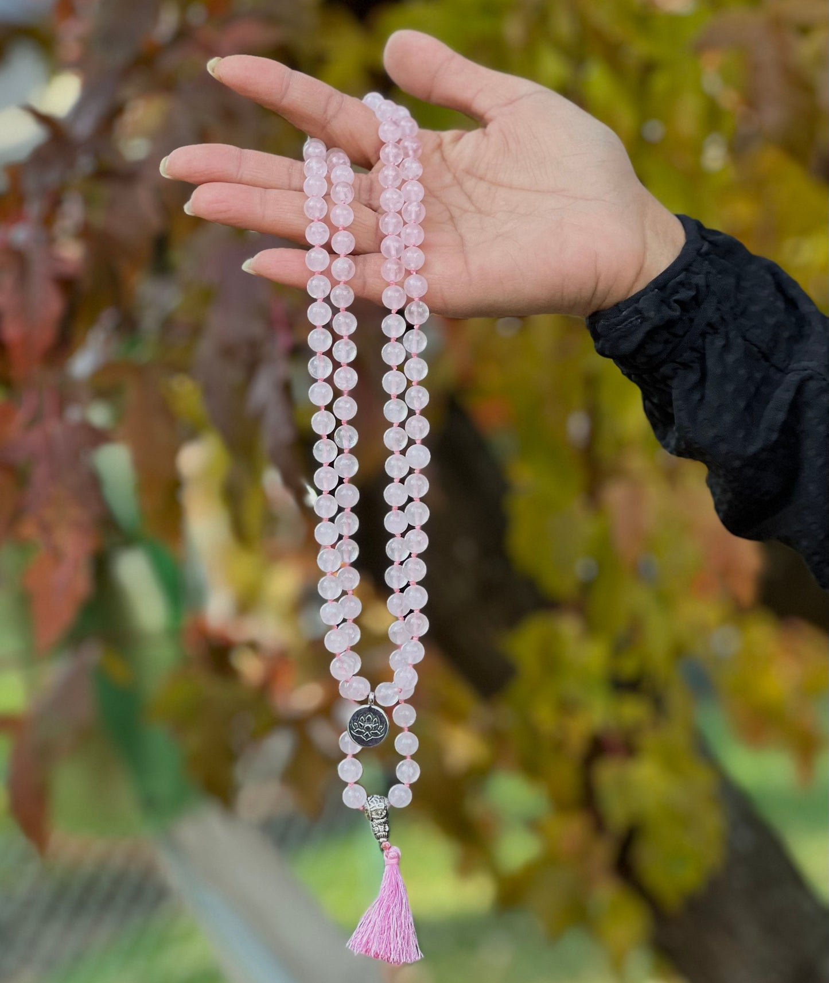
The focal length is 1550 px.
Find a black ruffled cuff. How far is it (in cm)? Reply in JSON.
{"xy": [662, 310], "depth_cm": 52.7}
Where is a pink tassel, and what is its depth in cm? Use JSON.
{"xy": [388, 920], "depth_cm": 49.9}
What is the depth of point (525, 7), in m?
0.69
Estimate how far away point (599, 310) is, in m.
0.54
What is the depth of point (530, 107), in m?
0.55
